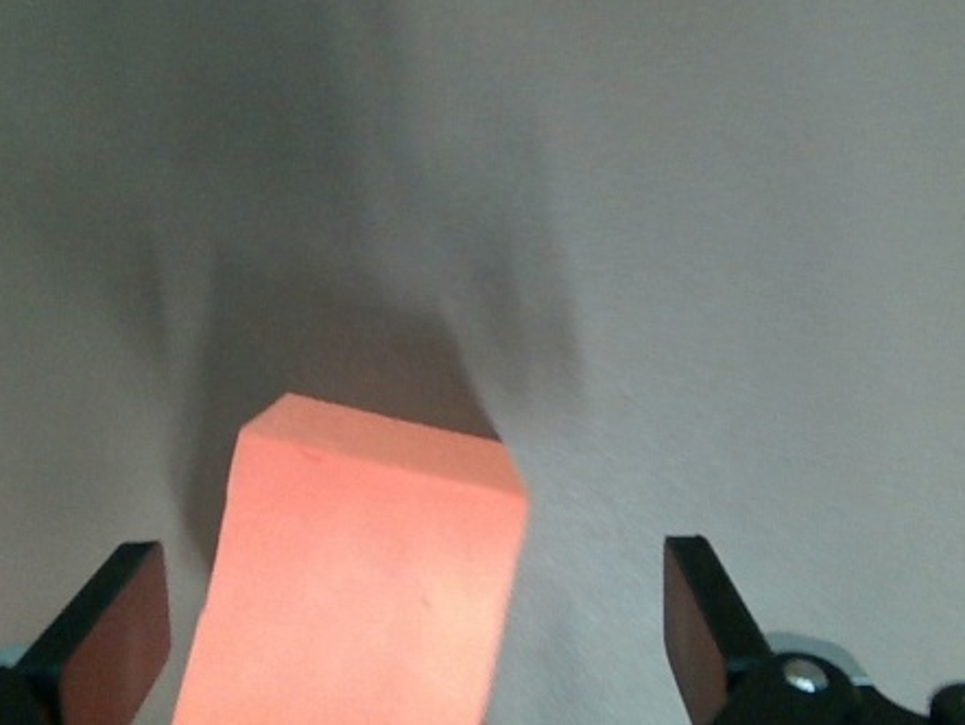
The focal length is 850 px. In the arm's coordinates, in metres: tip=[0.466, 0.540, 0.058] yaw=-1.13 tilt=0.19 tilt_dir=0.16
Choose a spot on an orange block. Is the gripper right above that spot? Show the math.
Orange block: pixel (348, 636)
Where the gripper would land: (416, 549)
Offset right in the image ~ -0.013 m
Offset up in the image ~ -0.015 m
Image right, in the arm's axes = (cos(yaw), sin(yaw)) = (cos(-1.13), sin(-1.13)) = (0.427, -0.904)
Image up, in the arm's axes = (-sin(yaw), cos(yaw)) = (0.904, 0.427)
Move = offset right * image right + offset up * image up = -0.013 * (0.427, -0.904) + (-0.015) * (0.904, 0.427) = (-0.019, 0.005) m
Goal = tip + move = (0.466, 0.540) + (-0.019, 0.005) = (0.447, 0.545) m
Length of the move = sqrt((-0.019)**2 + 0.005**2) = 0.01965 m
Lined up (within 0.02 m)? 0.01965 < 0.02, so yes
